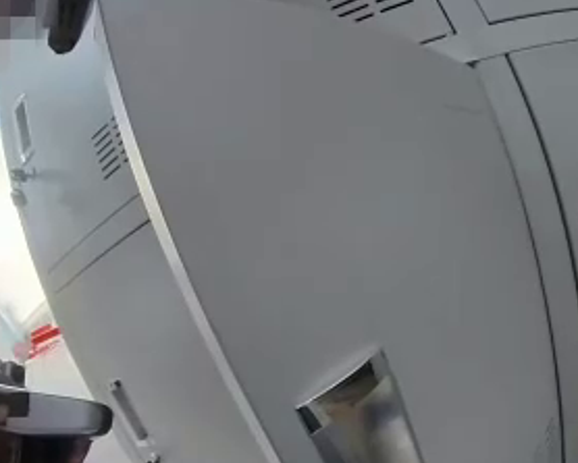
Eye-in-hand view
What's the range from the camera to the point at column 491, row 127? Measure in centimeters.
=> 21.8 centimeters
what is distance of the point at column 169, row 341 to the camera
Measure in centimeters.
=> 33.5 centimeters
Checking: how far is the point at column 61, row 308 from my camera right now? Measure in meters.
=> 0.415 meters
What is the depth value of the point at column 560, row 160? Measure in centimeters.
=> 20.8 centimeters
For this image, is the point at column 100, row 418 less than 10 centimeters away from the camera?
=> no
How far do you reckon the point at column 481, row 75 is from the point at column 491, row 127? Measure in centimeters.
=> 5.0 centimeters
